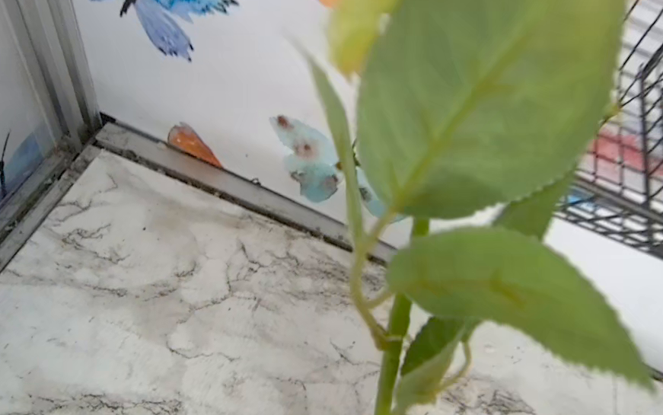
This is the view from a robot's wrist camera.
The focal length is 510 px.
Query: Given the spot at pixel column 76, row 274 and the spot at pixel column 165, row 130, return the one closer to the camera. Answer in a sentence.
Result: Of the spot at pixel column 76, row 274 and the spot at pixel column 165, row 130, the camera is closer to the spot at pixel column 76, row 274.
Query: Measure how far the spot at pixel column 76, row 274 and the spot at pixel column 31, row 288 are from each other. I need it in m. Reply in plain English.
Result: Straight-line distance, the spot at pixel column 76, row 274 to the spot at pixel column 31, row 288: 0.030 m.
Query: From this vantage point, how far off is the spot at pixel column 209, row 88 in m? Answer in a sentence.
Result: From where the picture was taken, the spot at pixel column 209, row 88 is about 0.440 m away.
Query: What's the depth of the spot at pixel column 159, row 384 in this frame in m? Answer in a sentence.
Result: Looking through the camera, the spot at pixel column 159, row 384 is about 0.393 m away.
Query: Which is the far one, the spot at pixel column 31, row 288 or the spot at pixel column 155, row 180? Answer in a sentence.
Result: Measured from the camera, the farther of the spot at pixel column 31, row 288 and the spot at pixel column 155, row 180 is the spot at pixel column 155, row 180.
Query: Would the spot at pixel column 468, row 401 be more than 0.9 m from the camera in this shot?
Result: no
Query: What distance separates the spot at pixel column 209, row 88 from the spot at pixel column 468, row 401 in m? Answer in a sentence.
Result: distance from the spot at pixel column 209, row 88 to the spot at pixel column 468, row 401 is roughly 0.328 m
